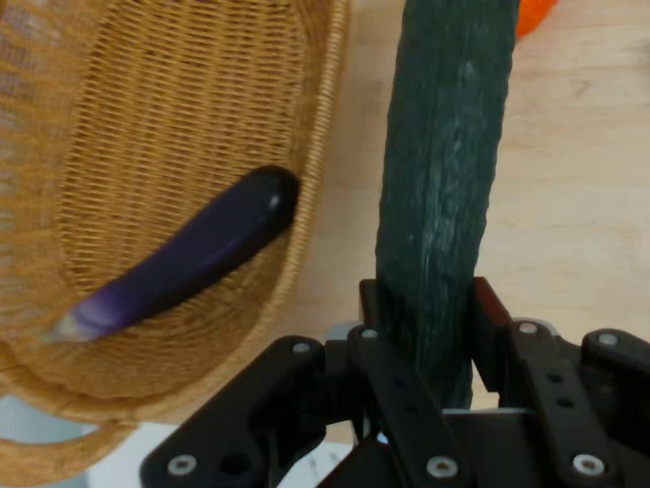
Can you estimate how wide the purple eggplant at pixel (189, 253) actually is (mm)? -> 38 millimetres
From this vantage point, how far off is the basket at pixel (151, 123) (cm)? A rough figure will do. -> 44 centimetres
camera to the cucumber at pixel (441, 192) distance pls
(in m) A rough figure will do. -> 0.17 metres
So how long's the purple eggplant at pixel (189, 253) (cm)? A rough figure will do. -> 18 centimetres
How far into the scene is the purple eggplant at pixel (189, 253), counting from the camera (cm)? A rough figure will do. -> 38 centimetres
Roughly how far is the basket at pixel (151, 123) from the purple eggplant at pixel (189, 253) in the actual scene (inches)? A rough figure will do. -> 5 inches
